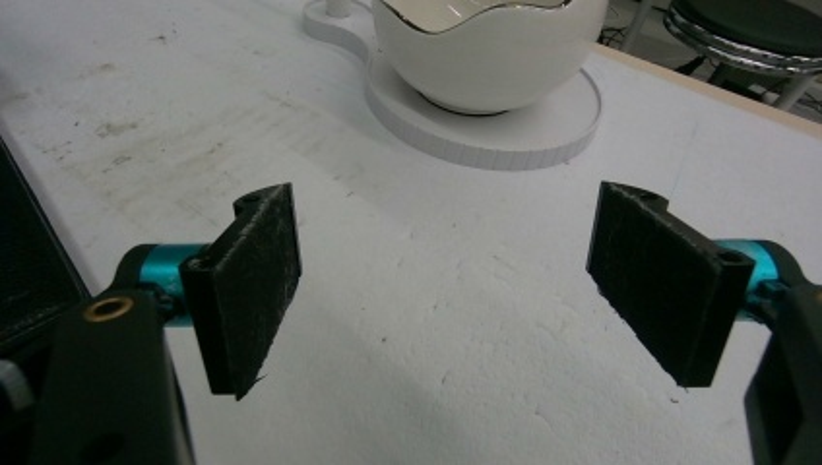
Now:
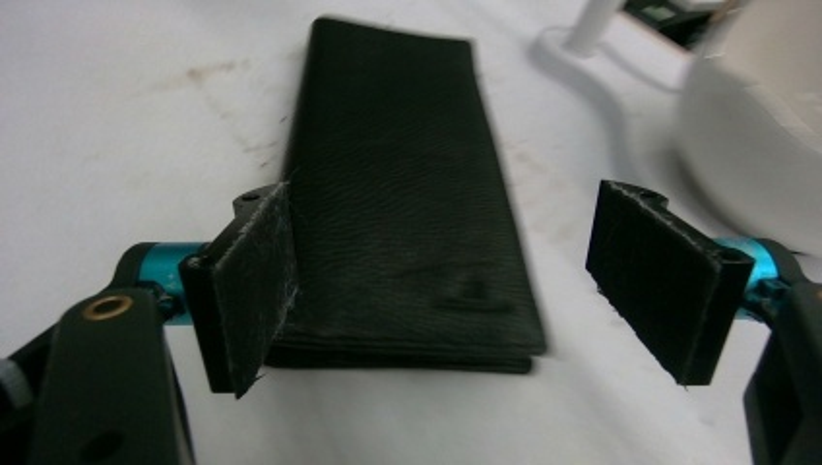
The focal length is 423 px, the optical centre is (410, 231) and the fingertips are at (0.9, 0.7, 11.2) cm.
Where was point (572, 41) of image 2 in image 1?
[330, 7]
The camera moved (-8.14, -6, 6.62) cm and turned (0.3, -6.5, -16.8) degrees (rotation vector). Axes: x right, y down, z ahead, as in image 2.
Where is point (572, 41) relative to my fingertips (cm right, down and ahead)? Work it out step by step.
Same point in image 1: (330, 7)
Lens distortion: small
With the camera's turn undone = (330, 7) rotated by (-0.3, 6.5, 16.8) degrees = (445, 5)
Shift in x = 445 - 572 = -127 px
Pixels from centre = 445 - 410 = 35 px
Depth = (focal length · move right - pixels from centre · move ahead) / shift = (423 · (-8.14) - 35 · 6.62) / (-127) = (-3443.22 - 231.7) / (-127) = -3674.92 / (-127) = 28.9 cm
Right of the camera ≈ 11.2 cm
Down from the camera ≈ -13.1 cm
From the fingertips = (right, down, depth) - fingertips = (11.2, -13.1, 28.9) - (0.9, 0.7, 11.2) = (10.3, -13.8, 17.7) cm
Is that point where the fingertips would close? no
